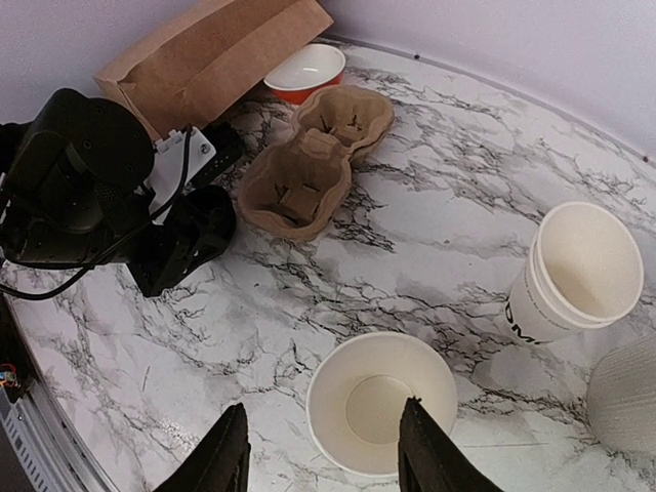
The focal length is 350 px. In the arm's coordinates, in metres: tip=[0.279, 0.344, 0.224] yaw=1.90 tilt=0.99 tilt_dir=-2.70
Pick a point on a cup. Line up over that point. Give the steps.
Cup: at (579, 282)
Going straight down, the gripper lands at: (363, 425)
Error right in the image ≈ 0.192 m
Error up in the image ≈ 0.086 m
Image right, in the arm's axes = (cos(yaw), sin(yaw)) = (cos(1.90), sin(1.90)) = (-0.323, 0.946)
Image up, in the arm's axes = (-sin(yaw), cos(yaw)) = (-0.946, -0.323)
Move = error right × image right + error up × image up = 0.192 × (-0.323, 0.946) + 0.086 × (-0.946, -0.323) = (-0.143, 0.154) m
Goal = tip + move = (0.279, 0.344) + (-0.143, 0.154) = (0.136, 0.498) m
Length of the move = √((-0.143)² + 0.154²) = 0.210 m
Lined up before moving (within 0.02 m)? 0.210 ≥ 0.02, so no
